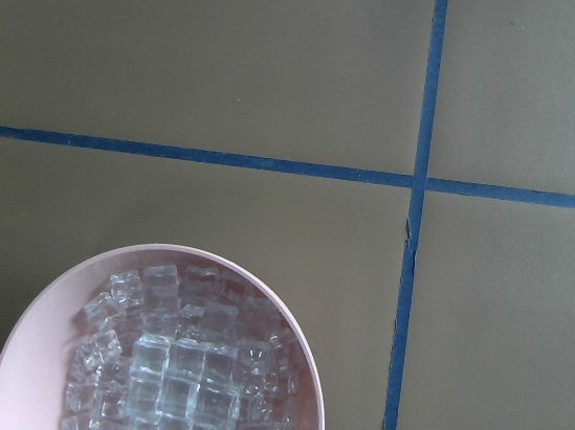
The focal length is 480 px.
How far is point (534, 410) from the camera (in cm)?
35.7
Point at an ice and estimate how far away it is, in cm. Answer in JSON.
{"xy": [101, 310], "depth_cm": 33.3}
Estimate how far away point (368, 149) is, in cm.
38.5
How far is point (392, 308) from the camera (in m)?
0.371
